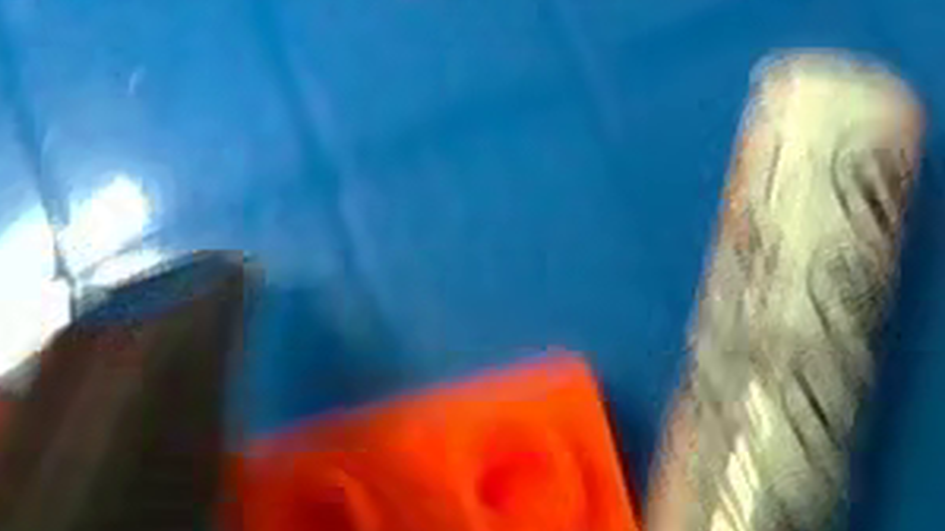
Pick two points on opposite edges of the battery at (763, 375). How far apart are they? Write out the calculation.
Actual size ≈ 1.4 cm
Endpoints: (684, 358), (863, 397)
Size in pixels = √((863 - 684)² + (397 - 358)²) = 183 px
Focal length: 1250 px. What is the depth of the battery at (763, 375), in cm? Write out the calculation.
Depth = focal length × actual size / size in pixels = 1250 × 1.4 / 183 = 9.6 cm
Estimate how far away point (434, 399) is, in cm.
10.0
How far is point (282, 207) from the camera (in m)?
0.114
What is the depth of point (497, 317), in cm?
10.9
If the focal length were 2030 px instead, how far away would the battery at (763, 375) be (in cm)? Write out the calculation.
Depth = focal length × actual size / size in pixels = 2030 × 1.4 / 183 = 15.5 cm
